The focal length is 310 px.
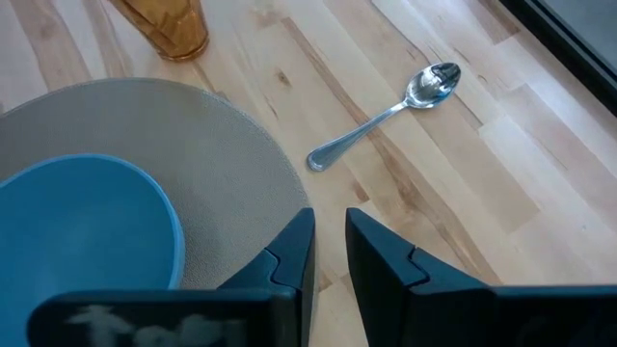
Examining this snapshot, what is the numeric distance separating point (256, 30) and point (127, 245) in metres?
0.256

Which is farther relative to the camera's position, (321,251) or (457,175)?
(457,175)

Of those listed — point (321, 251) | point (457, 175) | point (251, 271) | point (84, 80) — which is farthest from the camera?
point (84, 80)

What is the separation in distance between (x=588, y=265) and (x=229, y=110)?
36.3 centimetres

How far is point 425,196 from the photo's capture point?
296 millimetres

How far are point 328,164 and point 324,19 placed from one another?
0.575 feet

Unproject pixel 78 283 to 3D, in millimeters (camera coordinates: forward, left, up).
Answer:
(251, 184, -90)

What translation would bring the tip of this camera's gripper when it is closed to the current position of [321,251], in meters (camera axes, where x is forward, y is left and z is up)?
(0.169, -0.002, -0.051)

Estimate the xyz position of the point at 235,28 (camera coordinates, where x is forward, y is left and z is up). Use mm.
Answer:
(351, 80, 161)

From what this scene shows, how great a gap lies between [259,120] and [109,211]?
15.5cm

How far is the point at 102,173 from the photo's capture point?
0.766ft

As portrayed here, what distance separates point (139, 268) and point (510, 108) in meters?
0.386

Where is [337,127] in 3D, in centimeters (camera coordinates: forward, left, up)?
(31.6, -3.1, 4.4)

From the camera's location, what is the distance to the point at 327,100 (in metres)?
0.325

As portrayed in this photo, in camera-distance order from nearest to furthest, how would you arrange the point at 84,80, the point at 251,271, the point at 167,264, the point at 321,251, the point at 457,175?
the point at 251,271 < the point at 167,264 < the point at 321,251 < the point at 457,175 < the point at 84,80

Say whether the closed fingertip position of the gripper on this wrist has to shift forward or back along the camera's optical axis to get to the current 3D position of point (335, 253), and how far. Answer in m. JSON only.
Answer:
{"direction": "forward", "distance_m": 0.168}

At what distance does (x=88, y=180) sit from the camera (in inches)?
9.36

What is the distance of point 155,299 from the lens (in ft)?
0.108

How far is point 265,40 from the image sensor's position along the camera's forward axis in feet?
1.138

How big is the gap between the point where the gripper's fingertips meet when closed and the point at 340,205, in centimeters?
18.4

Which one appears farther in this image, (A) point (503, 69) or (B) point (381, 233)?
(A) point (503, 69)

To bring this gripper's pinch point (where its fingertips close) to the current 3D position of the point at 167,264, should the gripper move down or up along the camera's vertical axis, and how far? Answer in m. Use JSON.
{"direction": "down", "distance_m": 0.056}

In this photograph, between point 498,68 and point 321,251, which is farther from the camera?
point 498,68

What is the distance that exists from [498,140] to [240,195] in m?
0.262

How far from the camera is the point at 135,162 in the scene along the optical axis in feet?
0.983

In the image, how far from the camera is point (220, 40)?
0.346m

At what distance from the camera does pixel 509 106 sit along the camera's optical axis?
1.074 feet
